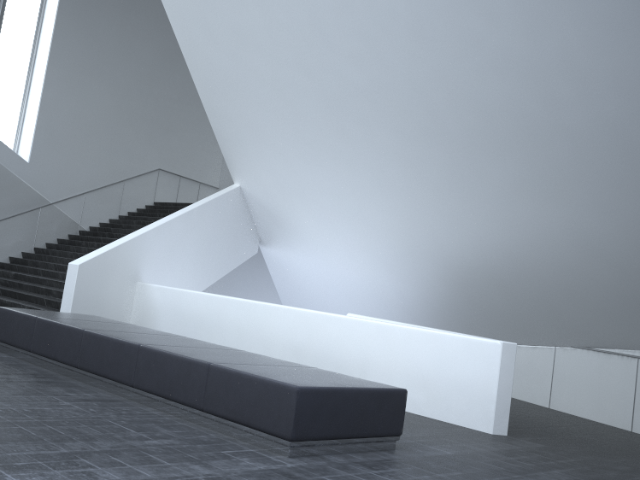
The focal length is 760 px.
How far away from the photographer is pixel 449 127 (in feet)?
36.4

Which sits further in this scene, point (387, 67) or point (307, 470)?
point (387, 67)

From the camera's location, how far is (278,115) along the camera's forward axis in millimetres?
14592

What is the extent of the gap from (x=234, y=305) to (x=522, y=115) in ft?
18.4

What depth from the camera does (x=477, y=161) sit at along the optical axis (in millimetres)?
11181

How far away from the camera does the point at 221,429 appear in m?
6.74

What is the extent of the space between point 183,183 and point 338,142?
13078 mm

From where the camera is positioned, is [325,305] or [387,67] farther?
[325,305]

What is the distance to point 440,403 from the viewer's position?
31.5 ft

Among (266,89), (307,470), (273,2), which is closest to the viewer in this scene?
(307,470)

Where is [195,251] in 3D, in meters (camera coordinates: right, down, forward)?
(-2.76, 0.25, 16.76)

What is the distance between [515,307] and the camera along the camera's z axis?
1325cm

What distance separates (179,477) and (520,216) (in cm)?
766

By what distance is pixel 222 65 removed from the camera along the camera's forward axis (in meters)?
14.8

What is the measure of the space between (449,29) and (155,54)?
1612 cm

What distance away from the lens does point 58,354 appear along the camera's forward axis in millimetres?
8802

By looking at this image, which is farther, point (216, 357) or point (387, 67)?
point (387, 67)

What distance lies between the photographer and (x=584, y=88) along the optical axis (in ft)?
28.9

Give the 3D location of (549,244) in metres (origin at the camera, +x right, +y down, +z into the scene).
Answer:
(3.41, 0.07, 11.33)

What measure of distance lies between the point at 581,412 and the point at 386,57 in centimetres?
650

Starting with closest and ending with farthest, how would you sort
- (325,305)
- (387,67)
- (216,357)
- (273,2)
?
1. (216,357)
2. (387,67)
3. (273,2)
4. (325,305)

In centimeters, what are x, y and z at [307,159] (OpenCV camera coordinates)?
(-26, -160, 1498)

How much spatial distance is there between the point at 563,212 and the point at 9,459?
26.4 feet
